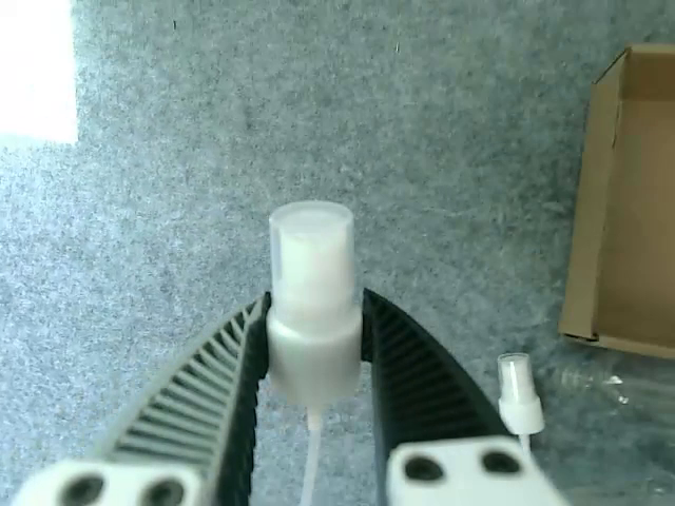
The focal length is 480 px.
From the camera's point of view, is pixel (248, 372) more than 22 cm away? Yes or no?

no

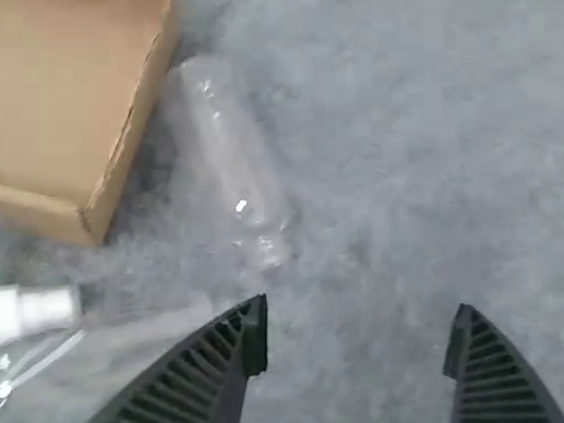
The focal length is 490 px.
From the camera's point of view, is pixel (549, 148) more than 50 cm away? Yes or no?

no

